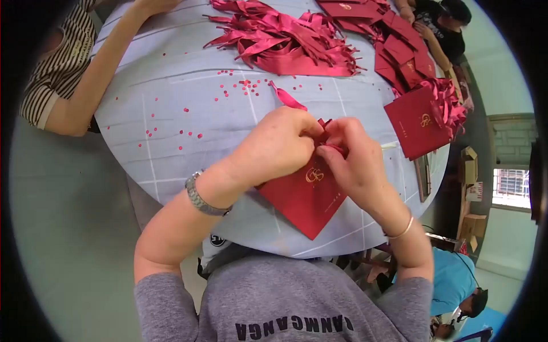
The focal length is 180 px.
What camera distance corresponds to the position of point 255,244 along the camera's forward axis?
255 mm

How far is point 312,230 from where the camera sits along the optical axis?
10.73 inches

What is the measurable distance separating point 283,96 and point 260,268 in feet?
0.896

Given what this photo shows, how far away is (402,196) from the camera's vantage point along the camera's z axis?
13.80 inches

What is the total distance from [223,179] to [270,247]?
15.9 cm

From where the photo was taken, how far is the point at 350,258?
4.265ft

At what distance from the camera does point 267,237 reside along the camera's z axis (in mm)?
259

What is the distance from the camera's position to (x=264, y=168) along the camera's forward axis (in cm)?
15.1

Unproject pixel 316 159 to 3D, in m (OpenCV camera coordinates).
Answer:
(0.056, -0.029, 0.244)

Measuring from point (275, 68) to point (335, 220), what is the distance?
277 mm

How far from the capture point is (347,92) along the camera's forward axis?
0.965 feet

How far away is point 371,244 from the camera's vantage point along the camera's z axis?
12.61 inches

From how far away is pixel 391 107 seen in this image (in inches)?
12.69

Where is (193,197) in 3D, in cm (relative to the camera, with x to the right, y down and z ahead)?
(-8.2, 1.8, 15.8)

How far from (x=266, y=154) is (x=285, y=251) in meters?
0.183

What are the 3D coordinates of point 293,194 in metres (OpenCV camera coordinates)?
(0.023, 0.020, 0.242)

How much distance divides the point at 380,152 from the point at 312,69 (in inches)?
7.79

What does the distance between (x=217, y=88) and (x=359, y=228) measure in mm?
356
